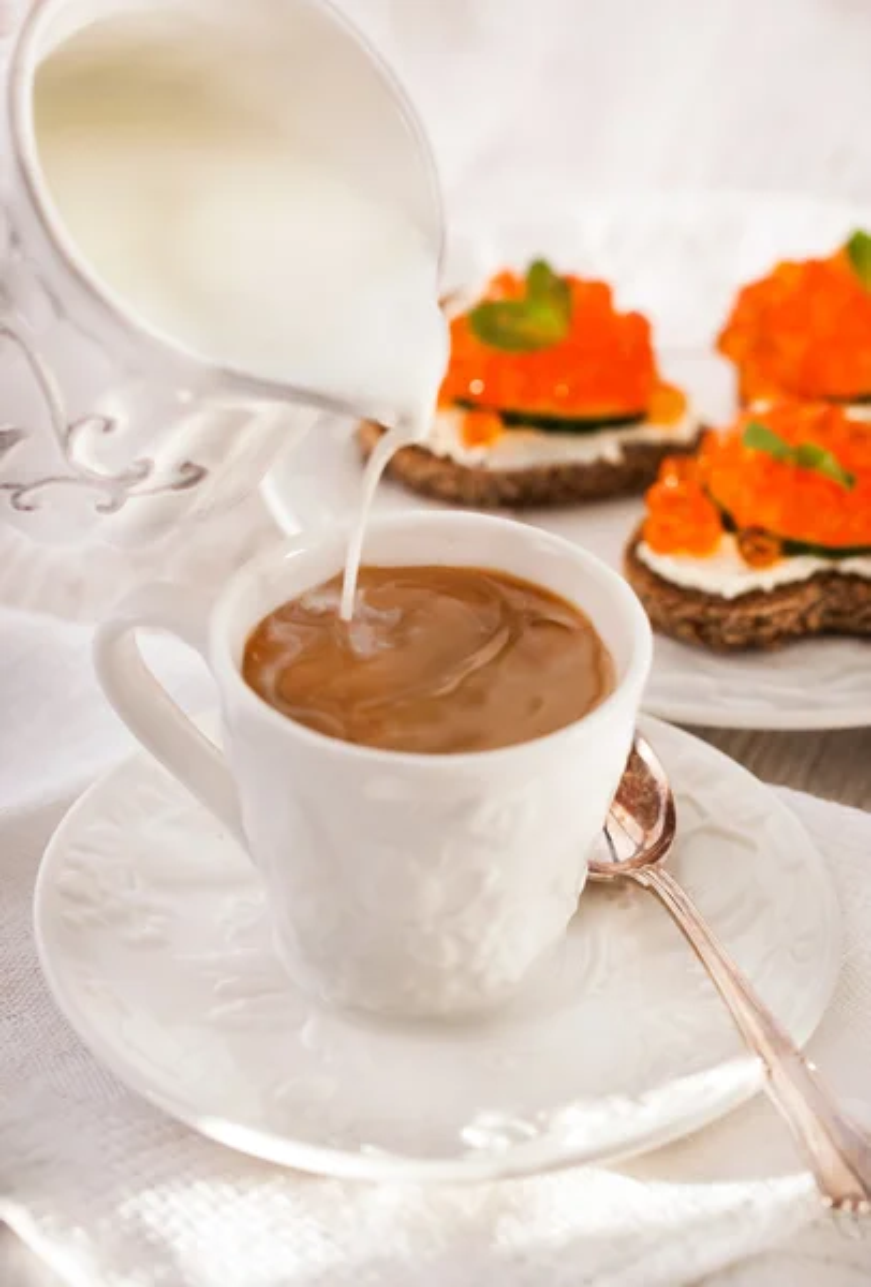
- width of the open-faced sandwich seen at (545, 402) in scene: 7.6 cm
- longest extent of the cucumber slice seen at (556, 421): 4.7 cm
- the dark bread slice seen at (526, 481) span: 8.4 cm
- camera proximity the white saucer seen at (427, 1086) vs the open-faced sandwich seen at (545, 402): the white saucer
